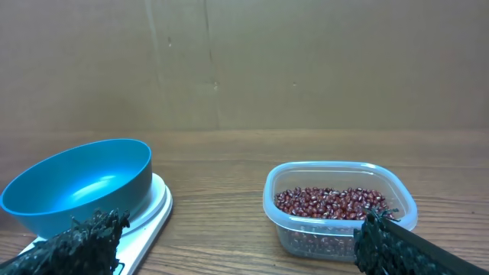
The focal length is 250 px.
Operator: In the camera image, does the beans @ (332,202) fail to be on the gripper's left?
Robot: Yes
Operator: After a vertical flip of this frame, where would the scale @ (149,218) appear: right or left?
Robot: Left
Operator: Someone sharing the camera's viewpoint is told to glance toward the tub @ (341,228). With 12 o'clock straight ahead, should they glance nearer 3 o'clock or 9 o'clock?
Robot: 3 o'clock
